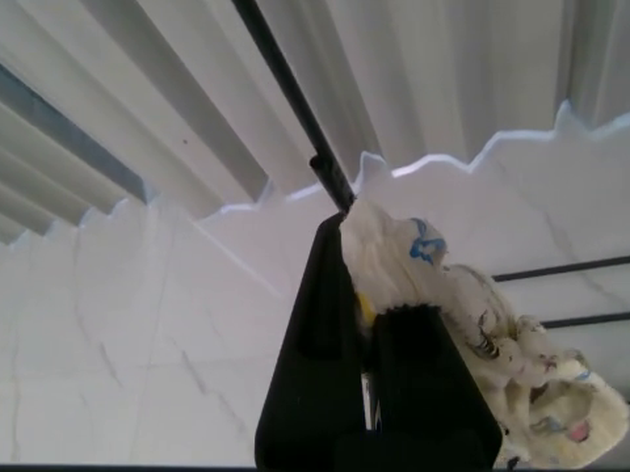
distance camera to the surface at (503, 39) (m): 1.04
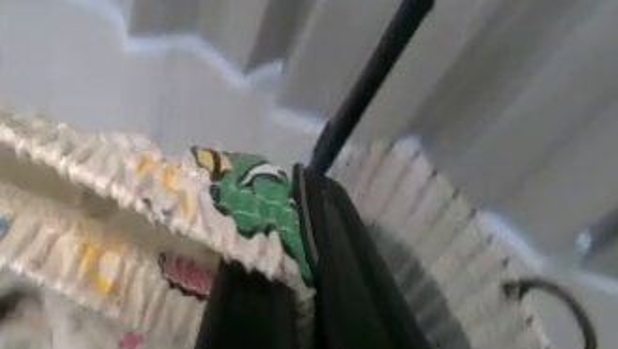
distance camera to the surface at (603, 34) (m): 1.08
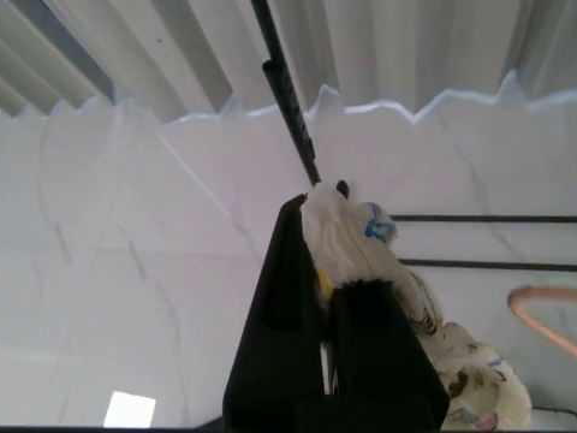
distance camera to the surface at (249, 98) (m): 1.45
